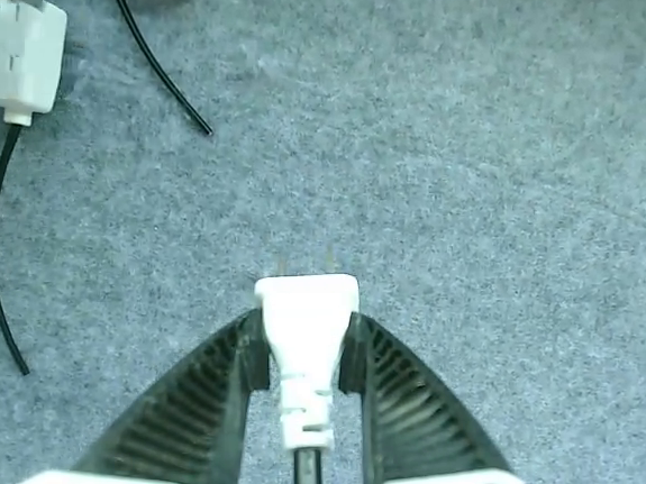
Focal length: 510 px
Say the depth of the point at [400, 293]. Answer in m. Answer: 0.276
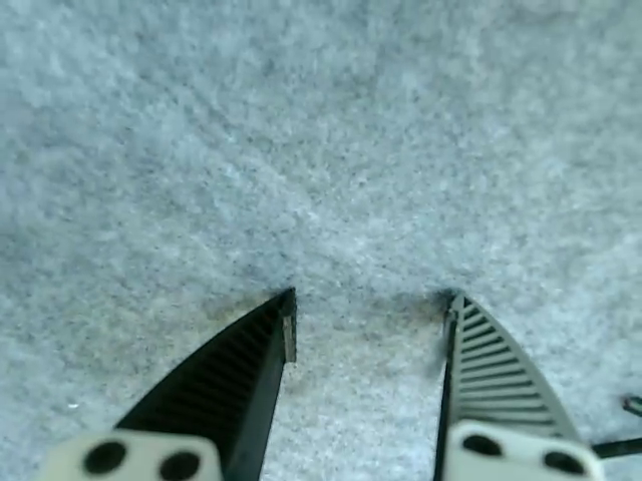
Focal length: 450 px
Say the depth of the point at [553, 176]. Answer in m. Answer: 0.137
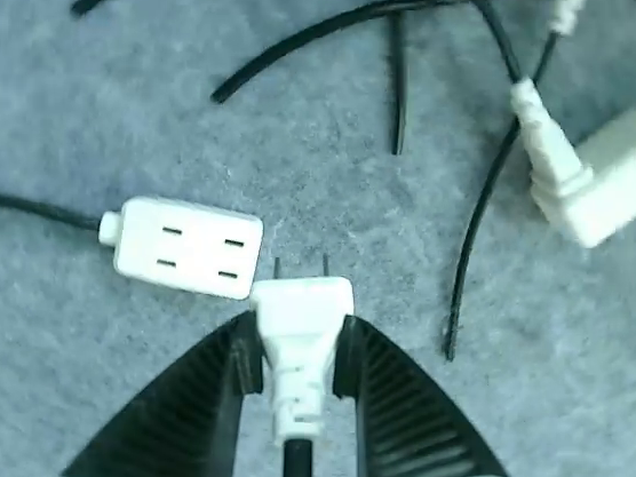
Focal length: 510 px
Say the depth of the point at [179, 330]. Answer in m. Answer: 0.208
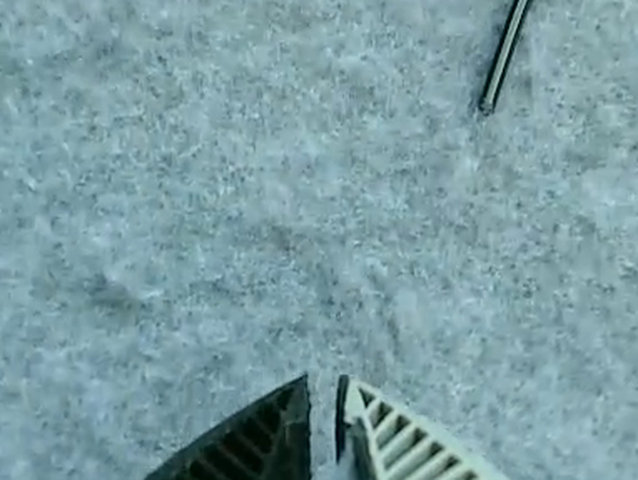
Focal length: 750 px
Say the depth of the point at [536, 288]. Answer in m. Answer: 0.150
